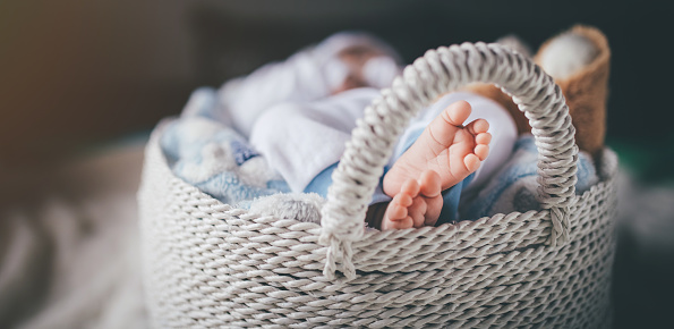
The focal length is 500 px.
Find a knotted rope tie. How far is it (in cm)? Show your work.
Pixel: (338, 255)
Opposite edges: (331, 234), (347, 278)
Size in the image = sqrt((347 - 331)^2 + (278 - 234)^2) = 47 px
Actual size ≈ 3.1 cm
Distance from the camera = focal length * actual size / size in the image = 500 * 3.1 / 47 = 33.0 cm
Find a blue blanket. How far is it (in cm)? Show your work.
Pixel: (258, 180)
Opposite edges: (163, 150), (588, 187)
Size in the image = sqrt((588 - 163)^2 + (187 - 150)^2) = 427 px
Actual size ≈ 39.0 cm
Distance from the camera = focal length * actual size / size in the image = 500 * 39.0 / 427 = 45.7 cm
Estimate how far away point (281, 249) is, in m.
0.356
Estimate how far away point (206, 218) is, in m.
0.394
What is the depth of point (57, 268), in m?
0.647
